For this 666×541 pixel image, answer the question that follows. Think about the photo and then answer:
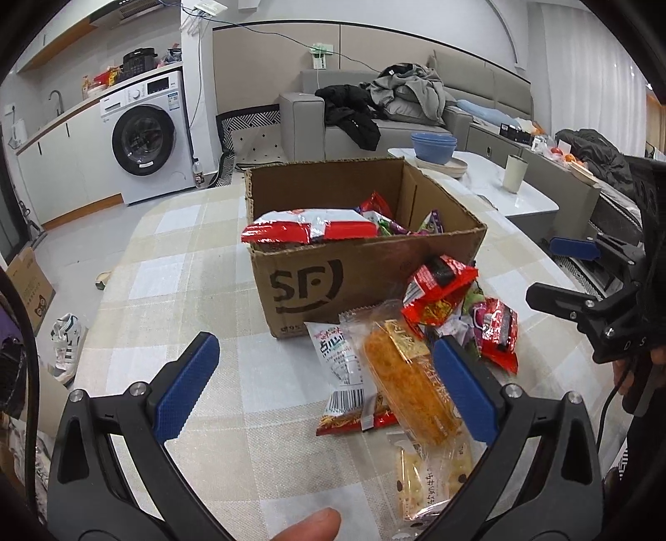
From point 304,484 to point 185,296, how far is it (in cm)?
30.3

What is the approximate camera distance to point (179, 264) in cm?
39.4

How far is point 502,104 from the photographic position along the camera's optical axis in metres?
2.361

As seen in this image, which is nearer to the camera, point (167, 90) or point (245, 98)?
point (167, 90)

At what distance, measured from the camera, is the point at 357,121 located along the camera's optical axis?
163.7cm

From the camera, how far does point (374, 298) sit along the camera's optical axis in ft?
0.865

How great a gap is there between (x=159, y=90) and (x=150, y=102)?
0.125m

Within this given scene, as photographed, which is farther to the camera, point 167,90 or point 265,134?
point 265,134

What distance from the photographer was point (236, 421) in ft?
0.714

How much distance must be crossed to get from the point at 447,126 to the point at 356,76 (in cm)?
98.6

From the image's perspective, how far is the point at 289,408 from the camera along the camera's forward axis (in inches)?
9.11

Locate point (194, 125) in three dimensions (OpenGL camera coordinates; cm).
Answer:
(-106.6, 114.1, -161.1)

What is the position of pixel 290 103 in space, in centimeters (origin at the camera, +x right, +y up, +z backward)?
(-27.3, 120.3, -157.7)

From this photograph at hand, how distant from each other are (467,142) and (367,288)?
2095 millimetres

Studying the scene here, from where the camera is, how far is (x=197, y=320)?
1.022ft

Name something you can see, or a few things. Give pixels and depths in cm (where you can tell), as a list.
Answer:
- white bag (339, 354): 22.0 cm
- cardboard box (354, 274): 23.1 cm
- red bag (441, 286): 19.1 cm
- sofa (406, 136)
- orange cake pack (406, 383)
- red-and-white bag (308, 226): 20.7 cm

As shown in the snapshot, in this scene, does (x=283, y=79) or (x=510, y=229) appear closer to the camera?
(x=510, y=229)

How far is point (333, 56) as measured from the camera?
1862mm
